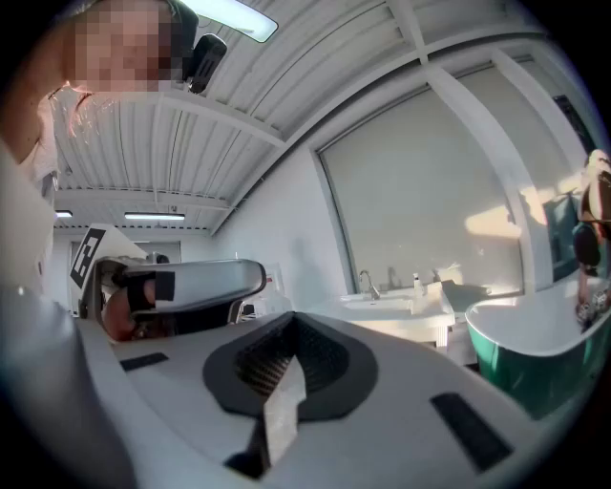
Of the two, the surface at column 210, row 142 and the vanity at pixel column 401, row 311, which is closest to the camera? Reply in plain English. The vanity at pixel column 401, row 311 is the nearer one.
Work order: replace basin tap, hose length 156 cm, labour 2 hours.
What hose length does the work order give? 156 cm
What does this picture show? It shows a wide-angle view over a pale gripper housing, with a person whose face is blurred at the upper left, a white basin with a tap, and a green and white bathtub under a ribbed white ceiling.
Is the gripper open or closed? It isn't clear from this view whether the gripper is open or closed.
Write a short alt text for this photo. Fisheye view from a gripper camera in a bright room with a white sink and a green bathtub.
